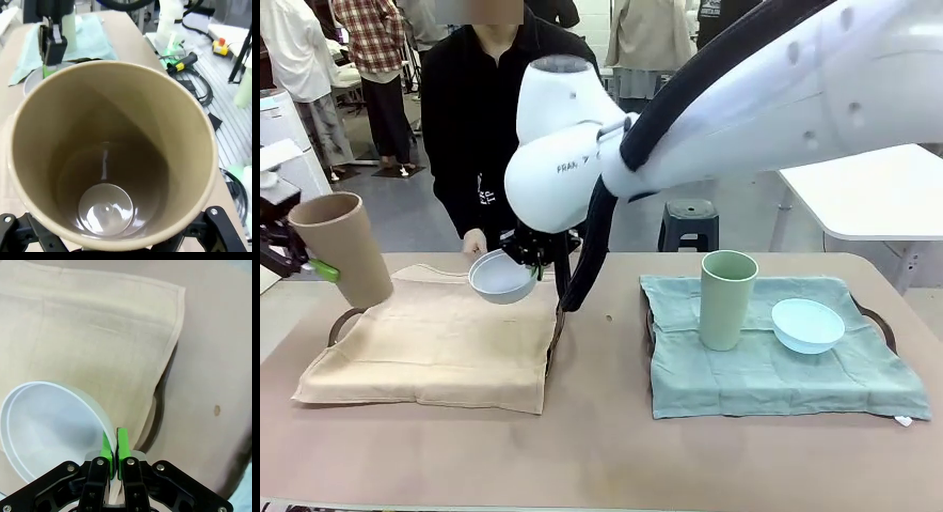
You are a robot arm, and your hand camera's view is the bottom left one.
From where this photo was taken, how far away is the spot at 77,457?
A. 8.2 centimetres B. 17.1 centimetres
B
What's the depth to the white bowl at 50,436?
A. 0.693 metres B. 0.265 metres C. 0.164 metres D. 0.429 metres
C
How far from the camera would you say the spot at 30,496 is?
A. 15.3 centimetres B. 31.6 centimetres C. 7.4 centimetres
C
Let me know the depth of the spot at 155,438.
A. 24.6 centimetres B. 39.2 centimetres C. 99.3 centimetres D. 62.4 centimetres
A
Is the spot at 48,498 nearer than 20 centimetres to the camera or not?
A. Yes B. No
A
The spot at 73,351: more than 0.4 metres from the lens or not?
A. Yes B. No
B
